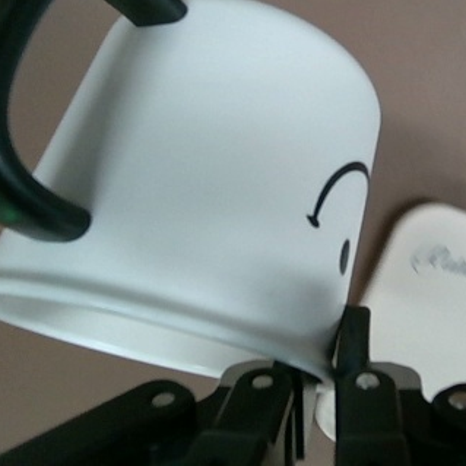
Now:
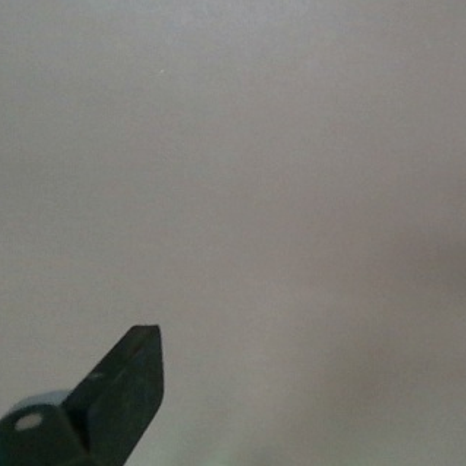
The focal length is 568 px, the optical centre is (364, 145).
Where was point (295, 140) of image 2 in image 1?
out of view
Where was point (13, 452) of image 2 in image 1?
on the gripper
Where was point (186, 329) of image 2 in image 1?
out of view
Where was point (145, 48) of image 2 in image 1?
out of view
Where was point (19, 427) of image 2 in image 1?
on the gripper
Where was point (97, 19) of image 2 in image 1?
out of view
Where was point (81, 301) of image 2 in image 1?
out of view
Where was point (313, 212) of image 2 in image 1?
out of view
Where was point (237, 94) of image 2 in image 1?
out of view
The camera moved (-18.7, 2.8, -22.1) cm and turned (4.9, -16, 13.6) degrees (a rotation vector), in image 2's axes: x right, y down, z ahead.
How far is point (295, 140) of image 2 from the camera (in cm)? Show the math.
Match in image 1: out of view, so can't triangulate
Depth by eye: about 63.6 cm
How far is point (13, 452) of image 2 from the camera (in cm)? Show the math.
Match in image 1: it moves with the camera, so can't triangulate
Depth by eye: about 9.6 cm
